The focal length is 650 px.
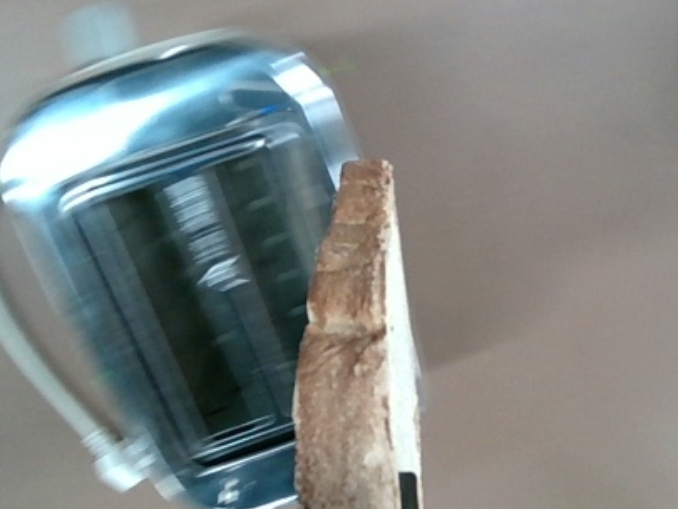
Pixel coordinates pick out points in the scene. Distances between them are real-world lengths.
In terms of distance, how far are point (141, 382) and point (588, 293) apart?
375 millimetres

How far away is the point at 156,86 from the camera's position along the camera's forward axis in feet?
0.977

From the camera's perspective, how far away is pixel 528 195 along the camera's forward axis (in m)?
0.513

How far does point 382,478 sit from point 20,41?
447 millimetres

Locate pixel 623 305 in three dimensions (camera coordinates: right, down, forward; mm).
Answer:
(249, 45, 545)

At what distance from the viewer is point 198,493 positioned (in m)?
0.355

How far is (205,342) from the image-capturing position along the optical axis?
13.22 inches

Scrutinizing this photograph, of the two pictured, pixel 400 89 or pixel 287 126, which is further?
pixel 400 89

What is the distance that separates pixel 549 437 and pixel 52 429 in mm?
423

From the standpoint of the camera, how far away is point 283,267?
1.085 feet

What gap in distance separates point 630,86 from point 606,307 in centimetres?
18.7

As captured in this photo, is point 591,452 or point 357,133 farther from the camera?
point 591,452

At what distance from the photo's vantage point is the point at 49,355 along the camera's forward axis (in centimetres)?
52.0

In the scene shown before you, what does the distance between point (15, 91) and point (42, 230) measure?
0.201 meters

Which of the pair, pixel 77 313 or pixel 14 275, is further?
pixel 14 275

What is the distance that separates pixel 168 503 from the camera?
1.848 feet

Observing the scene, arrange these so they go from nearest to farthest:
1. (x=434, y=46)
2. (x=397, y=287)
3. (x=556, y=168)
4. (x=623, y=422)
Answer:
(x=397, y=287) < (x=434, y=46) < (x=556, y=168) < (x=623, y=422)

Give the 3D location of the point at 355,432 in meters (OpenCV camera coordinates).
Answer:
(0.003, 0.032, 0.117)

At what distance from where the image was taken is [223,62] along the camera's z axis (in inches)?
11.69

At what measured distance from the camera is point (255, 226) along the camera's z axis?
1.067ft

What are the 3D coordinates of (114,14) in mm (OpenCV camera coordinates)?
(-151, -163, 459)

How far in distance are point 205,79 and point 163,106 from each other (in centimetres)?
2.2

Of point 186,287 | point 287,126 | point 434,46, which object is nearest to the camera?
point 287,126
